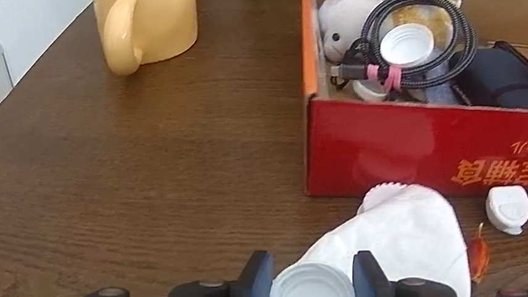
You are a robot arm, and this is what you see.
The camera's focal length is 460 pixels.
For the round white plastic lid at (x=407, y=46), the width is 4.3 centimetres.
Relative to the camera, the white bottle cap at (x=507, y=206) sits at a depth of 26.0 centimetres.
The distance from the camera to the round white plastic lid at (x=407, y=46) is 34.4 centimetres.
